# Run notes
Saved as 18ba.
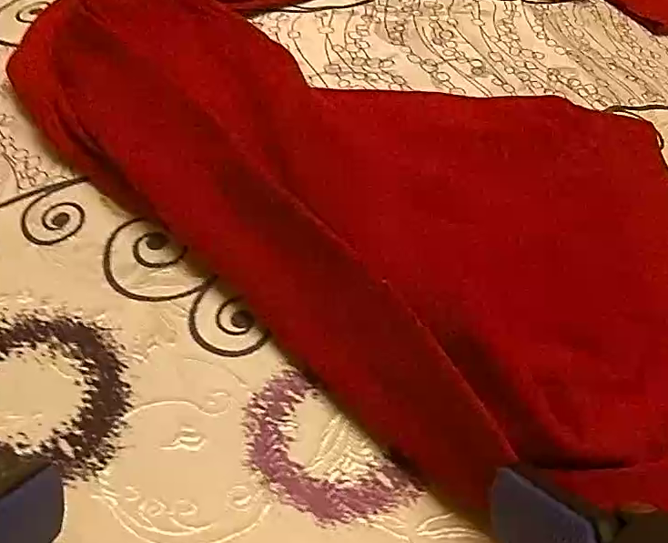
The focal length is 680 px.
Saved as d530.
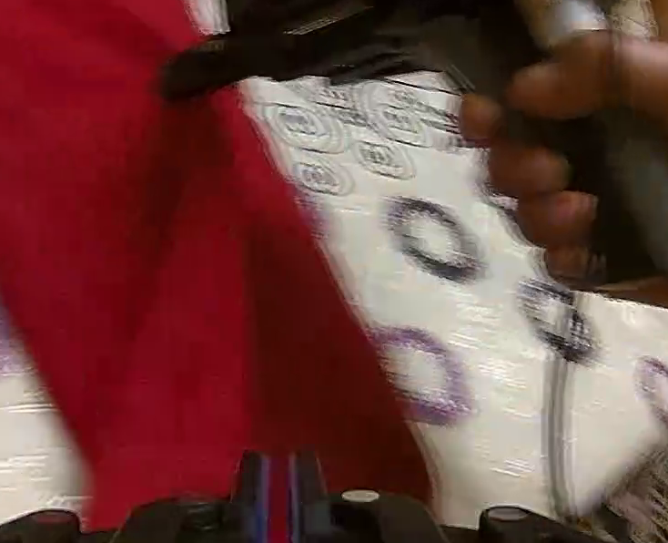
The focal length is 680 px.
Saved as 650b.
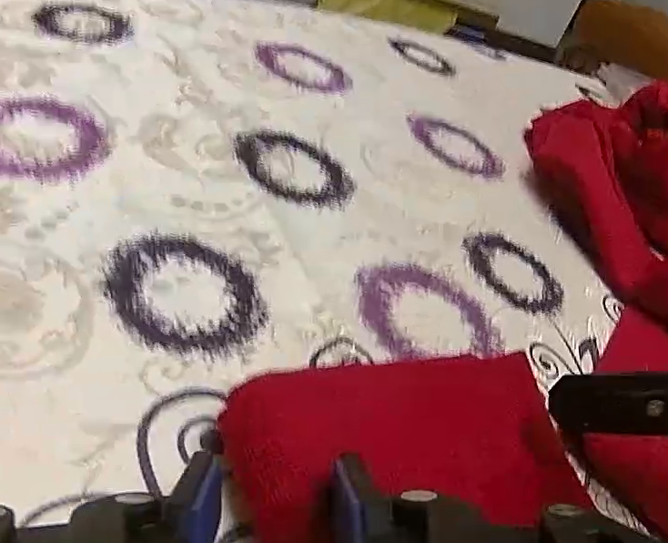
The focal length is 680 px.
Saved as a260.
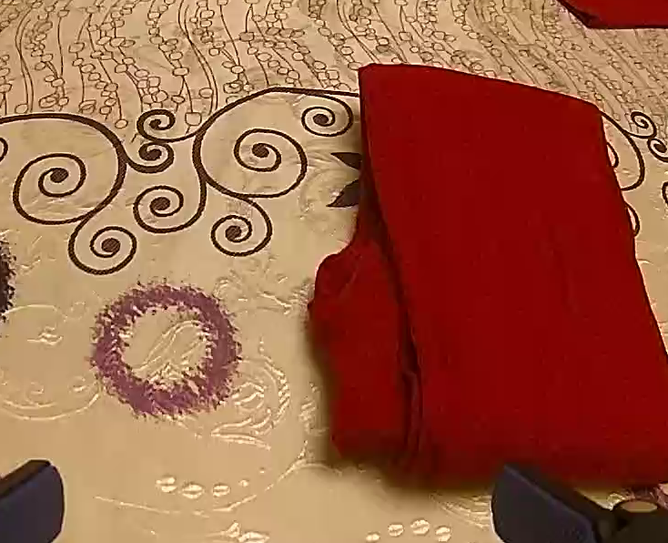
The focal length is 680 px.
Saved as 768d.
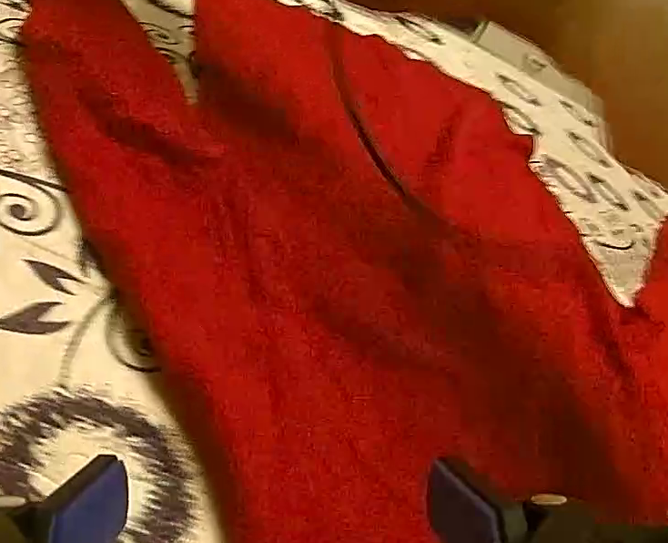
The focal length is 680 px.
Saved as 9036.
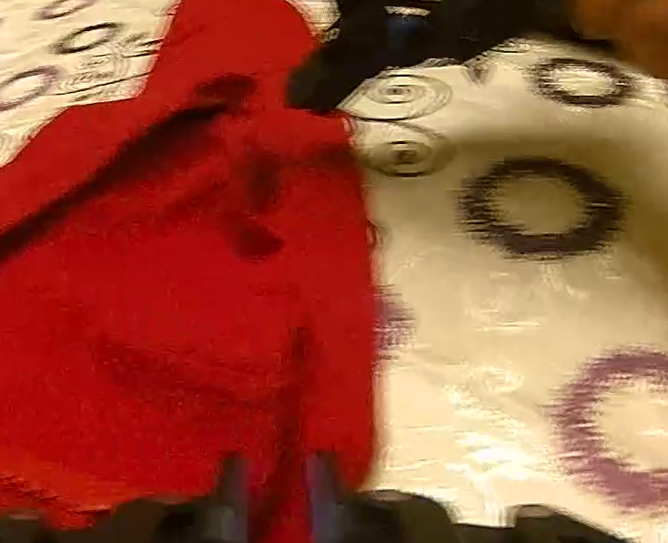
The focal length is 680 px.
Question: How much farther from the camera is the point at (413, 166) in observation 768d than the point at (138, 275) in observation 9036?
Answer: 18.4cm

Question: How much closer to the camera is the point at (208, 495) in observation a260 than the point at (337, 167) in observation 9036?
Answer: 6.5cm

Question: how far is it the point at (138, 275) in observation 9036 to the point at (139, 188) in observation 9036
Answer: Roughly 5.2cm

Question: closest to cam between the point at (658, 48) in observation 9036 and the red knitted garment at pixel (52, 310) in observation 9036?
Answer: The point at (658, 48) in observation 9036

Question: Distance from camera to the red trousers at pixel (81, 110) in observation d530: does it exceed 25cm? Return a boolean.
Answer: True

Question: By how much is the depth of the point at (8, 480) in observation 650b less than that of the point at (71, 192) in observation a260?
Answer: 13.4cm

